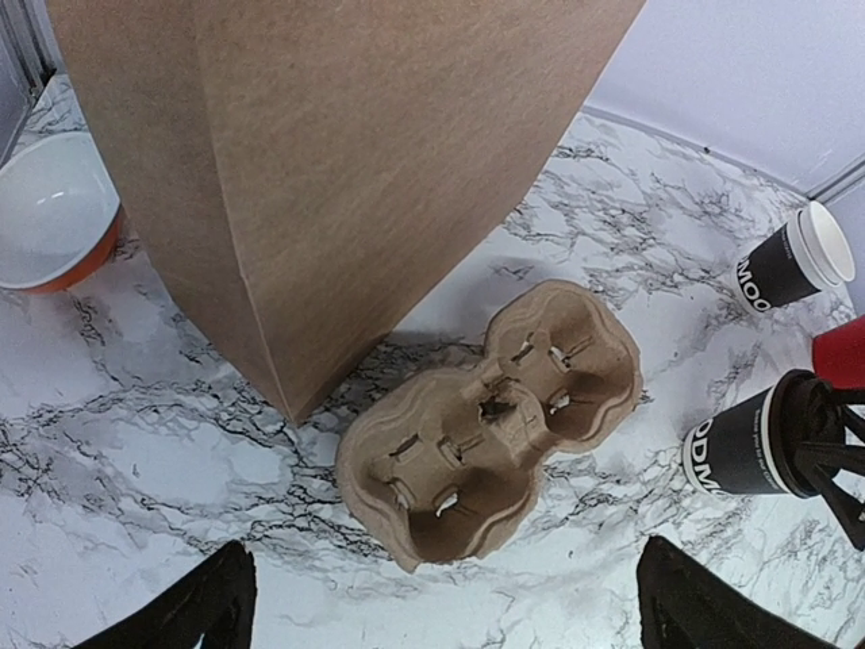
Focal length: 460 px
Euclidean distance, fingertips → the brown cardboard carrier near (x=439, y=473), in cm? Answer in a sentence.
The brown cardboard carrier near (x=439, y=473) lies roughly 18.5 centimetres from the fingertips.

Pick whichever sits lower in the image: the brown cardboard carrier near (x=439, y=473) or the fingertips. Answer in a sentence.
In the image, the fingertips appear lower than the brown cardboard carrier near (x=439, y=473).

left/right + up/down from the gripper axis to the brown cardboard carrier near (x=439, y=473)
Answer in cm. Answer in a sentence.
The sideways and vertical offset from the gripper's axis to the brown cardboard carrier near (x=439, y=473) is 0.2 centimetres to the left and 10.7 centimetres down.

